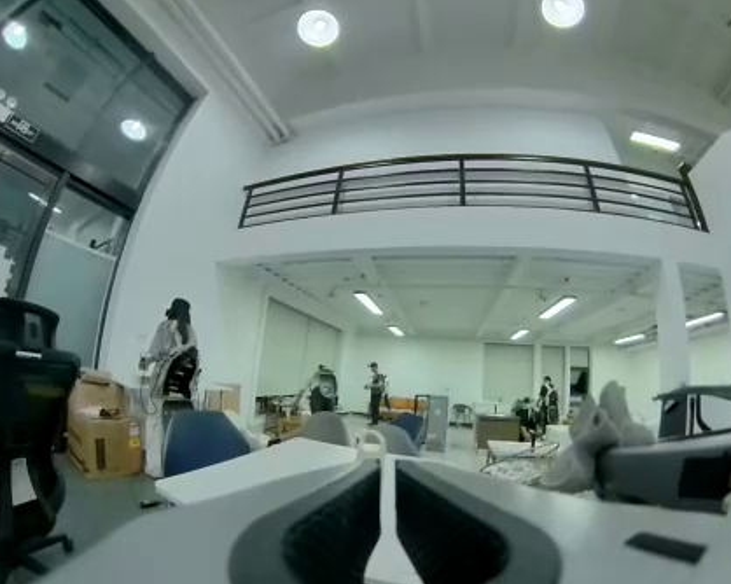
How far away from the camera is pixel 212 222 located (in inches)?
132.62

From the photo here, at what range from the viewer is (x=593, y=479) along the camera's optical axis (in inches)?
3.95

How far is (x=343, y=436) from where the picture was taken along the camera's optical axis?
150.0 centimetres

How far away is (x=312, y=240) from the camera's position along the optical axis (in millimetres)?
3017

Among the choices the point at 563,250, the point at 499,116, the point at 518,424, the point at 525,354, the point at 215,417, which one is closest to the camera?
the point at 215,417

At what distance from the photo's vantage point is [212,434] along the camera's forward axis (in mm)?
1022

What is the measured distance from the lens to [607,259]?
6.799ft

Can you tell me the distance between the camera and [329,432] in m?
1.549

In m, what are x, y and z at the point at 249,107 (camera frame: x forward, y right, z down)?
(3.653, -1.827, -2.923)

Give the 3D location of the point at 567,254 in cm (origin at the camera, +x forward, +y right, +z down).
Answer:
(219.5, 197.1, -43.4)

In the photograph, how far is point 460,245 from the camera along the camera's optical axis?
245.7cm

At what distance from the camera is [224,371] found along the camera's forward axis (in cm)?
342.7

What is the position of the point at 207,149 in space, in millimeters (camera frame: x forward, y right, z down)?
(3201, -2150, -1988)

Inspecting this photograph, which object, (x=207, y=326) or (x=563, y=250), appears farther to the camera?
(x=207, y=326)

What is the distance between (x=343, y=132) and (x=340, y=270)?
2.163 m

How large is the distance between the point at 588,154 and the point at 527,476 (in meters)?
3.804

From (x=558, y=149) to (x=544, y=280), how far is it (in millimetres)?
1818

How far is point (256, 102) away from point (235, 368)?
404.5cm

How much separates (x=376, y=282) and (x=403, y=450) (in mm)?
3016

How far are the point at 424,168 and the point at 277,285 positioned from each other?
3090 millimetres

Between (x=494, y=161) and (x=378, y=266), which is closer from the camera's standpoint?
(x=494, y=161)

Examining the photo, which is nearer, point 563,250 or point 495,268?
point 563,250

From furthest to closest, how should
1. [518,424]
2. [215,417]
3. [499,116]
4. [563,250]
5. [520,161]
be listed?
[518,424] → [499,116] → [520,161] → [563,250] → [215,417]
